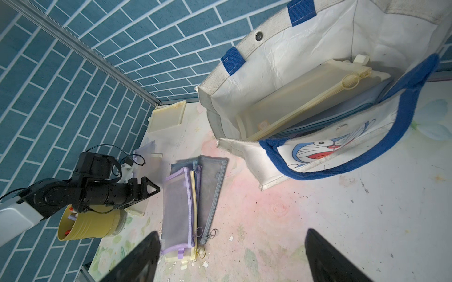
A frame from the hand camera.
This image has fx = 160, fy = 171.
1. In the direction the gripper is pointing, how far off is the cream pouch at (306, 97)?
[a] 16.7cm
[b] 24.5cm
b
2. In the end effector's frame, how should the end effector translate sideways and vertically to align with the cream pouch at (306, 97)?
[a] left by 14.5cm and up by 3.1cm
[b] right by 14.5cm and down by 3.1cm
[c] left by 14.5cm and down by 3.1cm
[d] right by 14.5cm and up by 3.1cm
d
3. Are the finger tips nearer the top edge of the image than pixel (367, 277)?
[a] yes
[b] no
a
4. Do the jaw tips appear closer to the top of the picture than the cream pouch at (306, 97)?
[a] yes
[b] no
b
